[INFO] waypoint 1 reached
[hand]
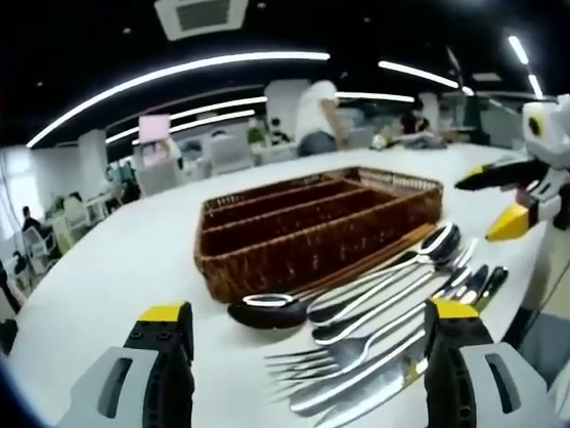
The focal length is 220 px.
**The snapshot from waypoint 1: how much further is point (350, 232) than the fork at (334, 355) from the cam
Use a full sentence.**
From the viewpoint, point (350, 232) is farther than the fork at (334, 355) by approximately 9.7 cm.

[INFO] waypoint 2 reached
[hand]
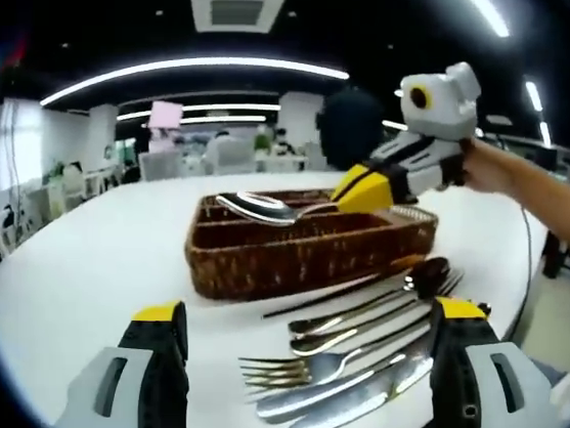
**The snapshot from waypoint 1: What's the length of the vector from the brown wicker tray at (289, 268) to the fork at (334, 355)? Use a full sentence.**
The brown wicker tray at (289, 268) and the fork at (334, 355) sit about 10.0 cm from each other.

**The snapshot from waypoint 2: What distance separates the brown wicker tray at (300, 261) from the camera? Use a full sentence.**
The brown wicker tray at (300, 261) appears at a camera distance of 21.0 cm.

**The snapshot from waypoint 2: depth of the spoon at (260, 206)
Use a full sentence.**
The distance between the lens and the spoon at (260, 206) is 17.3 cm.

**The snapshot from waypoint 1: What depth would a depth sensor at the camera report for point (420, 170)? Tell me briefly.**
In camera coordinates, point (420, 170) has a depth of 55.3 cm.

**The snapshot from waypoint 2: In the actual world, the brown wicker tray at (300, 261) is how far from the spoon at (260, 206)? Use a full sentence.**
The straight-line distance between the brown wicker tray at (300, 261) and the spoon at (260, 206) is 7.3 cm.

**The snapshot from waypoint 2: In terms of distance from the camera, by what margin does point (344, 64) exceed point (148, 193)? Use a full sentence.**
The additional distance from the camera to point (344, 64), beyond point (148, 193), is 208.3 cm.

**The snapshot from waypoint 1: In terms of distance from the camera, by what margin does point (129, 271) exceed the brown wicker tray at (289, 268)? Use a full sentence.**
Along the optical axis, point (129, 271) is offset behind the brown wicker tray at (289, 268) by 6.6 cm.

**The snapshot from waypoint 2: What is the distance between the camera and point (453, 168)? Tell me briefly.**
Looking through the camera, point (453, 168) is about 15.4 cm away.

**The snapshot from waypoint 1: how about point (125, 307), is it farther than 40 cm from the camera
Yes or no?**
no

